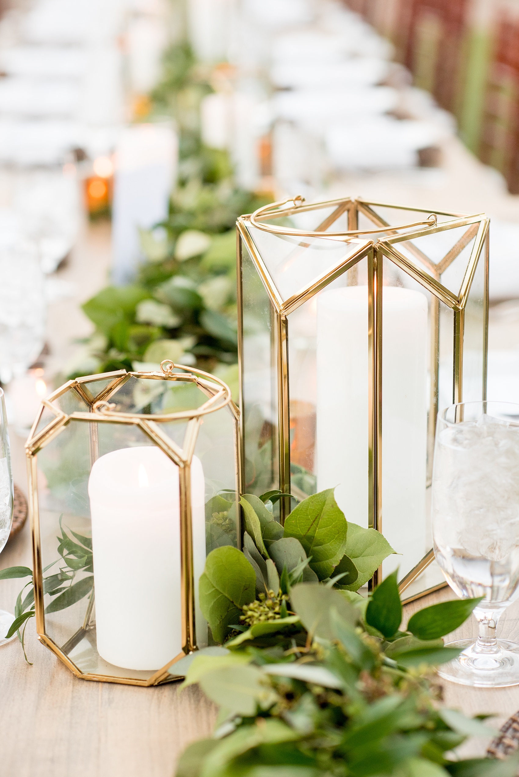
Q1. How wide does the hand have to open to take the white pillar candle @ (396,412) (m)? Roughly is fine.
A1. roughly 0.07 m

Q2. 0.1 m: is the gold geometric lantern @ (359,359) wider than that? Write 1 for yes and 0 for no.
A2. 1

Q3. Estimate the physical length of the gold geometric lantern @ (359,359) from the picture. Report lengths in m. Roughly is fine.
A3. roughly 0.26 m

